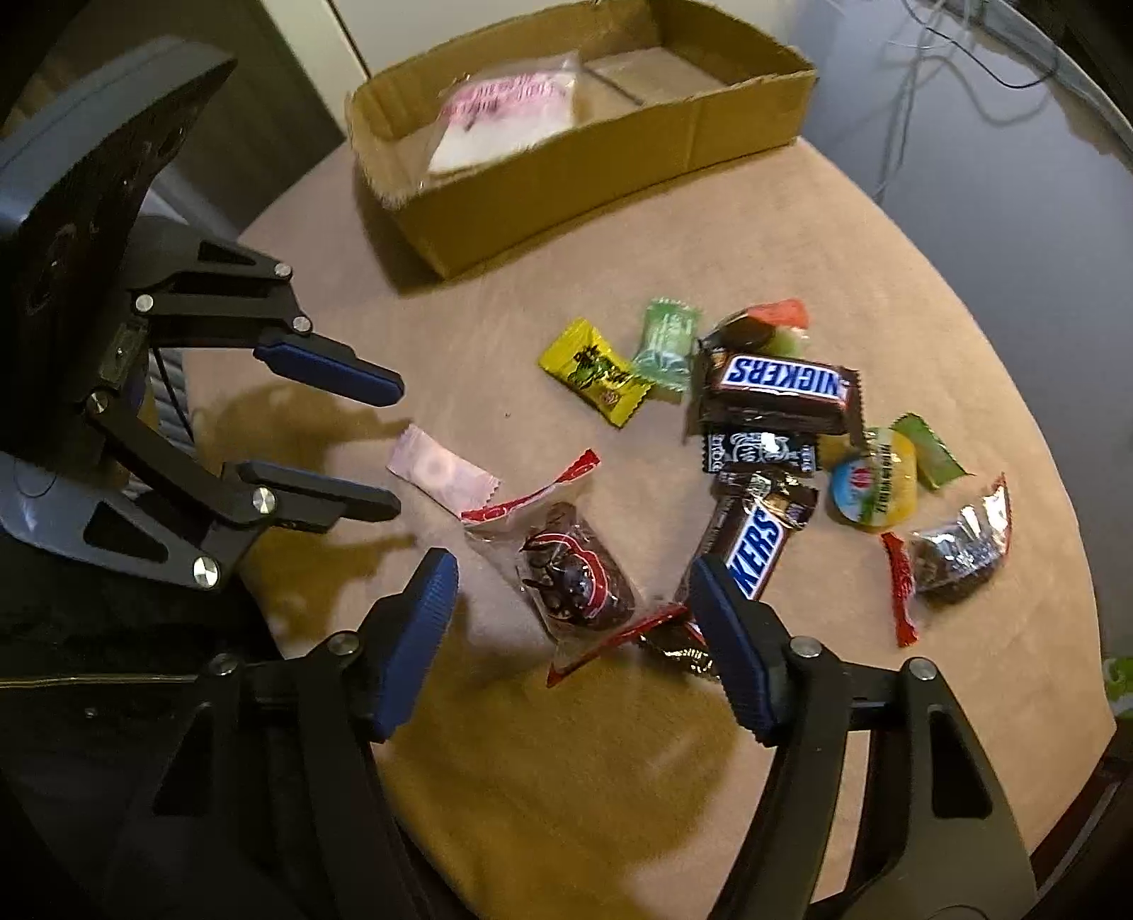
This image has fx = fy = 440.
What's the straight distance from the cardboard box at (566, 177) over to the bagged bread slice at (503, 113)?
6.6 cm

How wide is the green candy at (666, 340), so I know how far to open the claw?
2.2 cm

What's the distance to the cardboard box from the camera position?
16.6 cm

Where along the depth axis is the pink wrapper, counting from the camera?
17.6 cm

